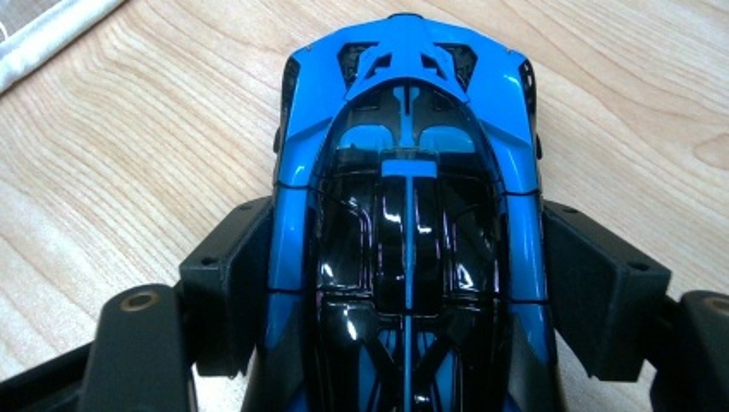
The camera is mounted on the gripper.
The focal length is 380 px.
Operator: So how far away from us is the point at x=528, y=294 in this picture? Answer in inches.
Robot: About 2.8 in
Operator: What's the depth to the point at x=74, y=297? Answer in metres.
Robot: About 0.105 m
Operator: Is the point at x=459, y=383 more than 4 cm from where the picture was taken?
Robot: Yes
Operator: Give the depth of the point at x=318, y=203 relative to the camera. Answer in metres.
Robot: About 0.077 m
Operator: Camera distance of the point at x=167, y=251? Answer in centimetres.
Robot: About 10.9 cm
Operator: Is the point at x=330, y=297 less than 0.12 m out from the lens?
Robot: Yes
